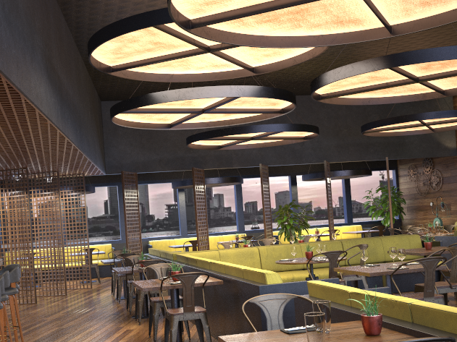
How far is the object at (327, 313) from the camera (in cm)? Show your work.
Edge pixels: (324, 299), (326, 333)
True span: about 19.1 cm
Span in the image = sqrt((326 - 324)^2 + (333 - 299)^2) = 34 px
Focal length: about 640 px
Depth = focal length * true span / span in the image = 640 * 19.1 / 34 = 359.5 cm
